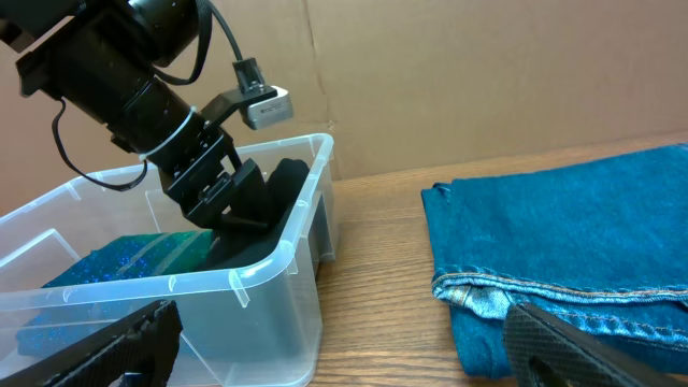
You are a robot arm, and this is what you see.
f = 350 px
In the left-right direction, the container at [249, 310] is displaced from the claw by 6.0 cm left.
For the fingers to line up with the garment at [562, 238], the hand should shift 19.8 cm right.
The remaining forward travel before the fingers are even with the garment at [562, 238] is 19.6 cm.
Only counting the approach direction, the container is forward of the fingertip plane by 10.2 cm.
